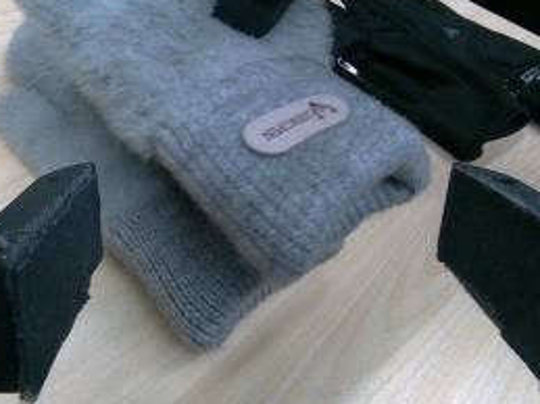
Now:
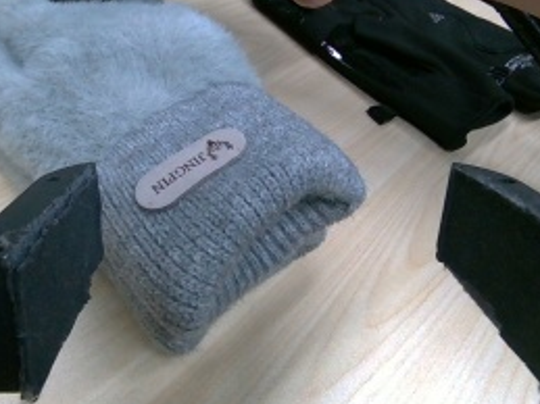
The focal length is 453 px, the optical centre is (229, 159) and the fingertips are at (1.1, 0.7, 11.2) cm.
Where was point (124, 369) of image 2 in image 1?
[155, 365]
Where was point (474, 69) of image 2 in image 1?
[489, 82]
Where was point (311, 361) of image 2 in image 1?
[332, 363]
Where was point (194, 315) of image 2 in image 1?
[222, 314]
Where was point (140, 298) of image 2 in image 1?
[169, 296]
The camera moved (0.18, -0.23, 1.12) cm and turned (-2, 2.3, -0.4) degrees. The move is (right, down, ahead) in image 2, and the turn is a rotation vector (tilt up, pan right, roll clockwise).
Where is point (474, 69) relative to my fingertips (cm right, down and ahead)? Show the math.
Match in image 1: (489, 82)
Lens distortion: small
Without the rotation = (489, 82) rotated by (2, -2.3, 0.4) degrees = (467, 69)
Shift in x = 467 - 474 = -7 px, too small to triangulate
Depth by eye ≈ 31.0 cm
Right of the camera = (x - centre x) × depth / focal length = (474 - 229) × 31.0 / 453 = 16.8 cm
Down from the camera = (y - centre y) × depth / focal length = (69 - 159) × 31.0 / 453 = -6.2 cm
From the fingertips = (right, down, depth) - fingertips = (16.8, -6.2, 31.0) - (1.1, 0.7, 11.2) = (15.7, -6.9, 19.8) cm
Is that point where the fingertips would close? no
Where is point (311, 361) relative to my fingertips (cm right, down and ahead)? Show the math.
Match in image 1: (332, 363)
Lens distortion: small
Without the rotation = (332, 363) rotated by (2, -2.3, 0.4) degrees = (310, 343)
Shift in y = 343 - 361 = -18 px
Pixels from centre = 343 - 159 = 184 px
Depth = (focal length × move down - pixels from centre × move ahead) / shift = (453 × (-0.23) - 184 × 1.12) / (-18) = (-104.19 - 206.08) / (-18) = -310.27 / (-18) = 17.2 cm
Right of the camera = (x - centre x) × depth / focal length = (311 - 229) × 17.2 / 453 = 3.1 cm
Down from the camera = (y - centre y) × depth / focal length = (361 - 159) × 17.2 / 453 = 7.7 cm
From the fingertips = (right, down, depth) - fingertips = (3.1, 7.7, 17.2) - (1.1, 0.7, 11.2) = (2.0, 7.0, 6.0) cm
Is that point where the fingertips would close? no
